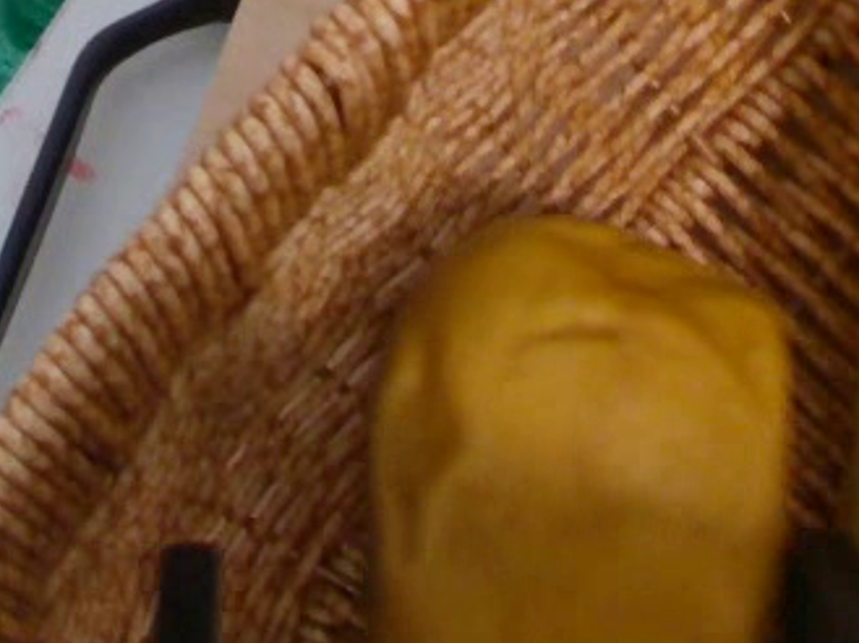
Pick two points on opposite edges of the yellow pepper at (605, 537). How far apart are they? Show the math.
Actual size ≈ 4.8 cm
Opposite edges: (374, 523), (783, 548)
Size in the image = √((783 − 374)² + (548 − 523)²) = 410 px
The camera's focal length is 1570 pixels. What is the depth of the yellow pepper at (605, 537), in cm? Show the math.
Depth = focal length × actual size ÷ size in the image = 1570 × 4.8 ÷ 410 = 18.4 cm
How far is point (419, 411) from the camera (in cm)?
19.3
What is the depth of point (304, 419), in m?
0.230
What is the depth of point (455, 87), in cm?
20.6
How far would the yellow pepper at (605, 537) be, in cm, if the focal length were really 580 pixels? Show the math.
Depth = focal length × actual size ÷ size in the image = 580 × 4.8 ÷ 410 = 6.8 cm
